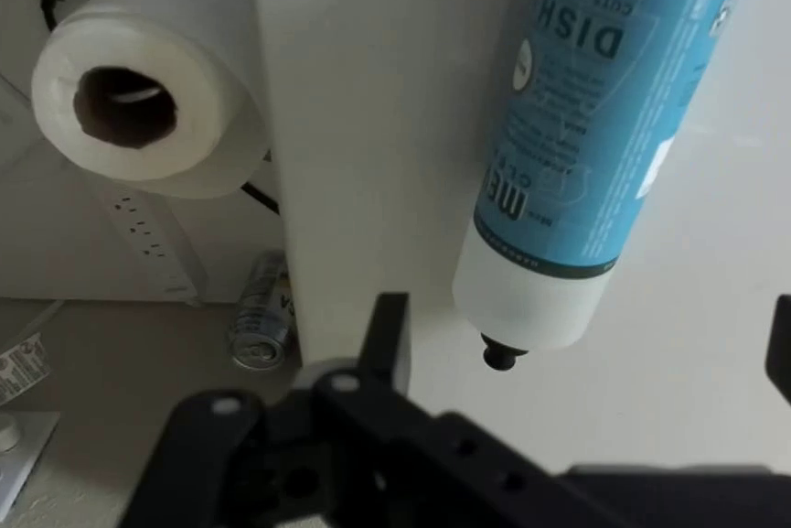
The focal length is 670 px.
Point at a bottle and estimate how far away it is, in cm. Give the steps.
Pixel: (593, 113)
Endpoints: (513, 86), (666, 156)
Apparent span = √((666 − 513)² + (156 − 86)²) = 168 px
Physical span ≈ 5.8 cm
Depth = focal length × physical span / apparent span = 670 × 5.8 / 168 = 23.1 cm
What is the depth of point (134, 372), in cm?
68.7
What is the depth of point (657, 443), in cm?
40.4
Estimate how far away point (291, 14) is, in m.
0.255
